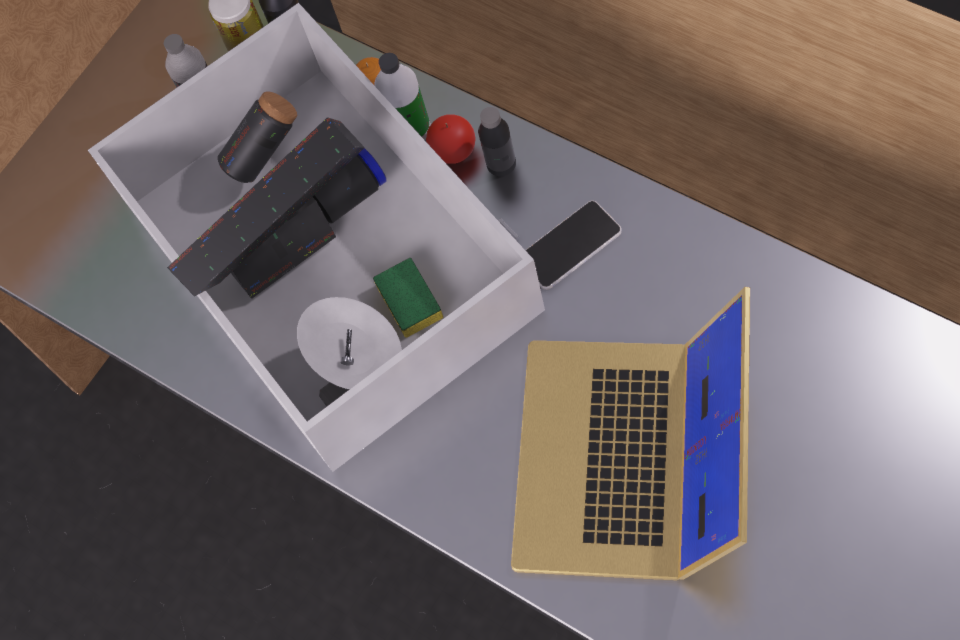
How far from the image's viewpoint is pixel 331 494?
2.835 m

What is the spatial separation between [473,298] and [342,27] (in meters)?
1.370

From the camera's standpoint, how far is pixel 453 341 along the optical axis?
210.9 cm

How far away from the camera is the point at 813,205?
274.1 cm

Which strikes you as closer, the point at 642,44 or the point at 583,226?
the point at 583,226

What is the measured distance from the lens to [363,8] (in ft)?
10.223

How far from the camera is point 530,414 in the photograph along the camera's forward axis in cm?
215.5

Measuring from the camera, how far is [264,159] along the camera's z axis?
2.317 meters

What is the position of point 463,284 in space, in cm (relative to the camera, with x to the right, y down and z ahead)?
(-2.5, -5.5, 226.8)

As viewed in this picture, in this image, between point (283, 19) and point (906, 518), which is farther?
point (283, 19)

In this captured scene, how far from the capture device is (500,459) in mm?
2146

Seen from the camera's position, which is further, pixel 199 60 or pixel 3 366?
pixel 3 366

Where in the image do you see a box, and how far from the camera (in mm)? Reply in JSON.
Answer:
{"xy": [266, 206], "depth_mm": 1999}

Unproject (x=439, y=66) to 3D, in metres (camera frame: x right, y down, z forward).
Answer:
(-0.086, -0.540, 3.146)

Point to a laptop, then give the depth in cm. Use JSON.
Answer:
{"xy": [635, 453], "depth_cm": 210.8}

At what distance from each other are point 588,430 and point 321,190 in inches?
22.07

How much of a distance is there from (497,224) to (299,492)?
94.7 cm

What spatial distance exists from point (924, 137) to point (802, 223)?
1.611 ft

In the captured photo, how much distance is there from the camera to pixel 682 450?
2.101 metres
